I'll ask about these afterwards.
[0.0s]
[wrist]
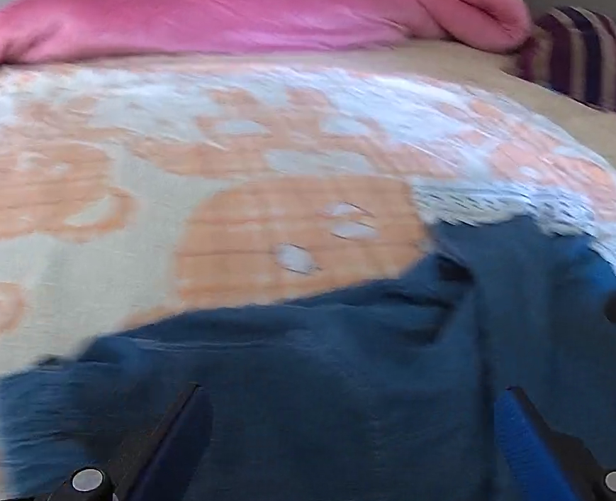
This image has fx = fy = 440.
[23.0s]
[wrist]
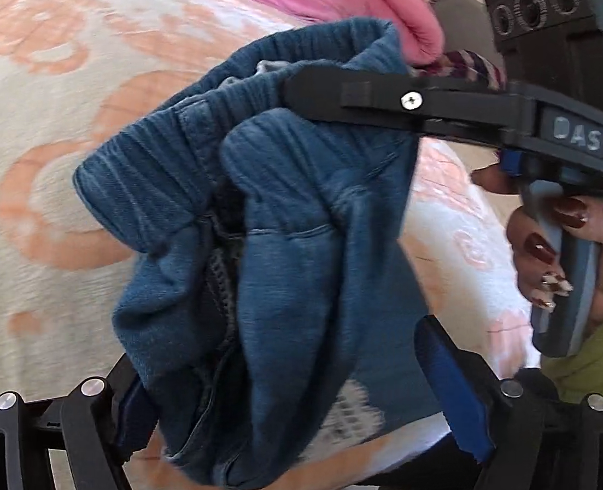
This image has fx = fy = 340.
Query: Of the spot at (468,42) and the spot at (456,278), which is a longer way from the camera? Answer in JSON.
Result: {"answer": "spot at (468,42)"}
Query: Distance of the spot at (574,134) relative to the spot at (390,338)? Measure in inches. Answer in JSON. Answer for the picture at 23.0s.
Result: {"answer_in": 7.3}
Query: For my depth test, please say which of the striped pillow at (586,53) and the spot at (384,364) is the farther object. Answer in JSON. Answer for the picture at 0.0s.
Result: {"answer": "striped pillow at (586,53)"}
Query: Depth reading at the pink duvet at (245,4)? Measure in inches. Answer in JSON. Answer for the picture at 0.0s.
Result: {"answer_in": 31.2}
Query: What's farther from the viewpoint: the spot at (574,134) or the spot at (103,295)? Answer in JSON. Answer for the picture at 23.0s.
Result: {"answer": "spot at (103,295)"}
